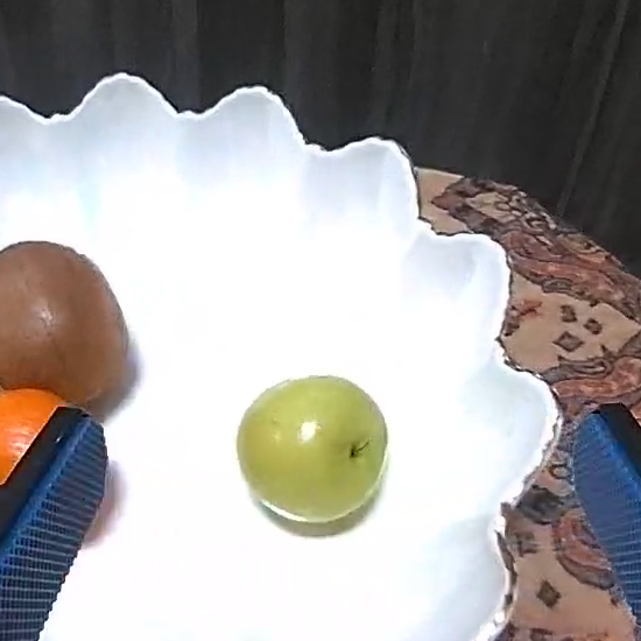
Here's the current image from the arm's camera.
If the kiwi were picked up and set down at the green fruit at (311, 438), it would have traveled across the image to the right.
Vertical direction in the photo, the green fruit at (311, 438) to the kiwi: up.
